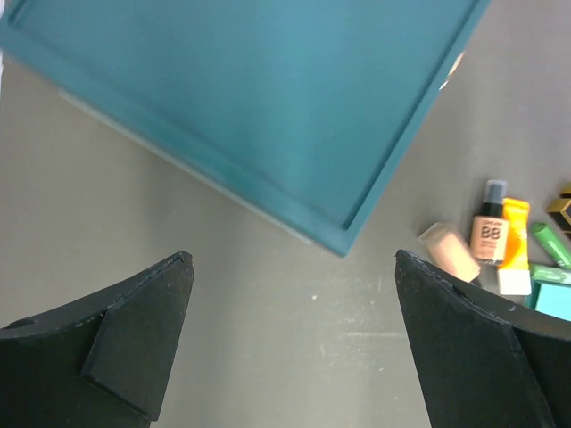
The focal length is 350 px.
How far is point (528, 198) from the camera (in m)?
0.434
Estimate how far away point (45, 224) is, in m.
0.336
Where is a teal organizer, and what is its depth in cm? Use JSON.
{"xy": [296, 102], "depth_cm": 21.8}
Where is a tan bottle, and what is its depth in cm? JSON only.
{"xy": [488, 241], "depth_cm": 39.1}
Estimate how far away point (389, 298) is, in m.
0.404
